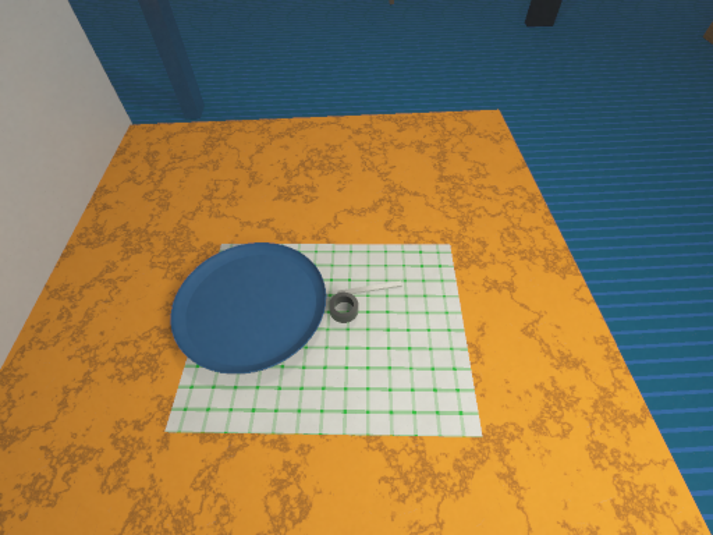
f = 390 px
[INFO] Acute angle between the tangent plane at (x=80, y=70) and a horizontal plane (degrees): 90
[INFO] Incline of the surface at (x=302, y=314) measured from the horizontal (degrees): 0
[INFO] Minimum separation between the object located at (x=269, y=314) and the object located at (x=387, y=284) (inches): 0.9
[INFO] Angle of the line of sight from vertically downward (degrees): 37
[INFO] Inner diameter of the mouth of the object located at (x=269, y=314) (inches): 9.7
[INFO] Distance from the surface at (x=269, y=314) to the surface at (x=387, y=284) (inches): 8.0
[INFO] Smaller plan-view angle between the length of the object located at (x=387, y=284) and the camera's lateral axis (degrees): 10
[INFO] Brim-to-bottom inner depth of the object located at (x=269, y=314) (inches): 0.6
